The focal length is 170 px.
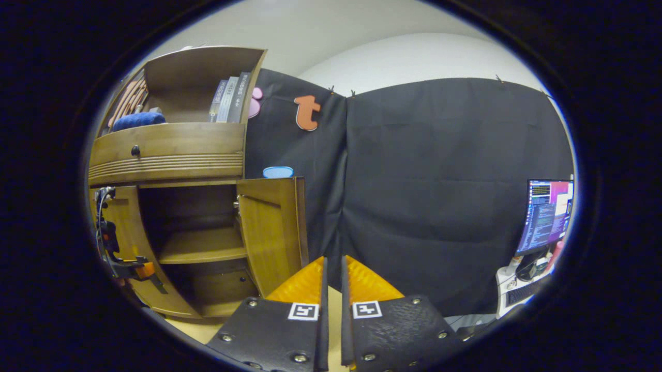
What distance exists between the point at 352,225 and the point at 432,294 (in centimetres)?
72.4

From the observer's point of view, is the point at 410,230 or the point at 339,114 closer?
the point at 410,230

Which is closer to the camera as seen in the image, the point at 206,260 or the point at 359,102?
the point at 206,260

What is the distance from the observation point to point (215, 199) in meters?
0.568

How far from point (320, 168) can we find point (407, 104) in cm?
73.6

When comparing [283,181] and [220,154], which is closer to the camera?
[283,181]

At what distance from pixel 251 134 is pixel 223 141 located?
50.7cm

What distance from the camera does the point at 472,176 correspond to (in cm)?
55.6

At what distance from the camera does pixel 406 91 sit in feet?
2.708

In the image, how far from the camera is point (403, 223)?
0.788 meters

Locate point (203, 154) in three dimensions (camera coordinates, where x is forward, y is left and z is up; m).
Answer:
(0.286, 0.291, 0.092)

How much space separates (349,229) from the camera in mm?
1066

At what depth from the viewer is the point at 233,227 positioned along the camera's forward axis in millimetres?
585

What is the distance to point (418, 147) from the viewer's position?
2.529 feet

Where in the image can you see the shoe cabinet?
[165,155]

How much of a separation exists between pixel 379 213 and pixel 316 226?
0.411 m

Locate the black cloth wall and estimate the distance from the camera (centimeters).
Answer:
(445, 207), 64.5 centimeters

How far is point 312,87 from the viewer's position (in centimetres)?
101.4

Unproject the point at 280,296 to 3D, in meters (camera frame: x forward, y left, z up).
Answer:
(0.076, 0.030, -0.072)

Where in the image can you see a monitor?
(547,214)
